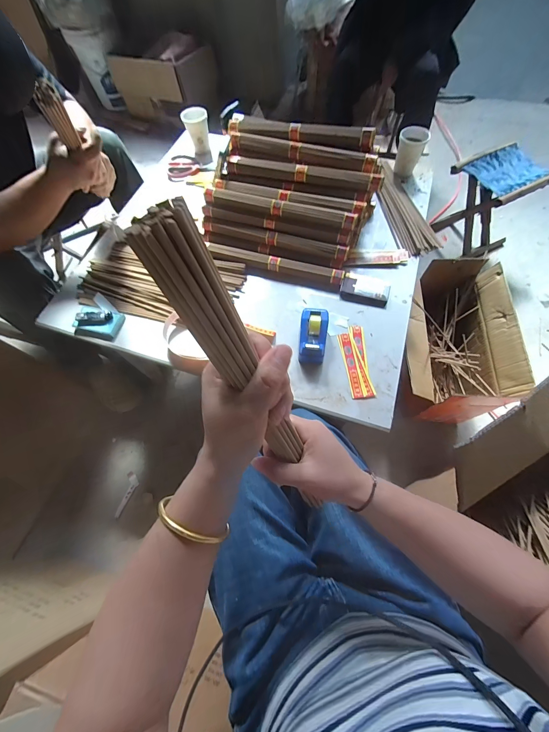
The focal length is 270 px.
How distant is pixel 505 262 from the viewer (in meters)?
1.12

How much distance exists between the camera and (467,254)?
1.11m

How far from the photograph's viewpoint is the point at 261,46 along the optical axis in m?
1.48

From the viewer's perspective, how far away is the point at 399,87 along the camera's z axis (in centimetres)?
109.4

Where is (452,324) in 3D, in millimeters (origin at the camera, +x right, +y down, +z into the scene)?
(551, -127, 847)

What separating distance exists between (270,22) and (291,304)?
1798 millimetres

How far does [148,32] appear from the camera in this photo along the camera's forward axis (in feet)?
4.80

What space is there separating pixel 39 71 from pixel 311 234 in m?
0.76

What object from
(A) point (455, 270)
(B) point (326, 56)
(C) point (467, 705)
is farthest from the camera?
(B) point (326, 56)

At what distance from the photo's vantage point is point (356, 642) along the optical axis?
12.74 inches

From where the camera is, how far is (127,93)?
1.56 metres

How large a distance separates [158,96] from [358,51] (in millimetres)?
1107

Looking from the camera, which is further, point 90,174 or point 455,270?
point 455,270

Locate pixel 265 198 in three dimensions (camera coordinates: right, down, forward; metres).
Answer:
(-0.020, -0.370, 0.607)

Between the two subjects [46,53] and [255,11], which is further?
[46,53]

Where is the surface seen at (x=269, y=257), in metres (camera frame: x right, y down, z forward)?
(-0.012, -0.248, 0.624)

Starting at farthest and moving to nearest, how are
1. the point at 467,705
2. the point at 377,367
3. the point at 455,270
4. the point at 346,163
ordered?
the point at 455,270 > the point at 346,163 > the point at 377,367 > the point at 467,705

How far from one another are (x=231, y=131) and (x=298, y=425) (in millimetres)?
738

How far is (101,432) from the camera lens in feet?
3.06

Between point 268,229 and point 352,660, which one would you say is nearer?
point 352,660

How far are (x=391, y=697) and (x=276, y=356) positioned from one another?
0.28m

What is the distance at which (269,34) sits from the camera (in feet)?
4.71

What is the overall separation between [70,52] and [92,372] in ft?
6.20
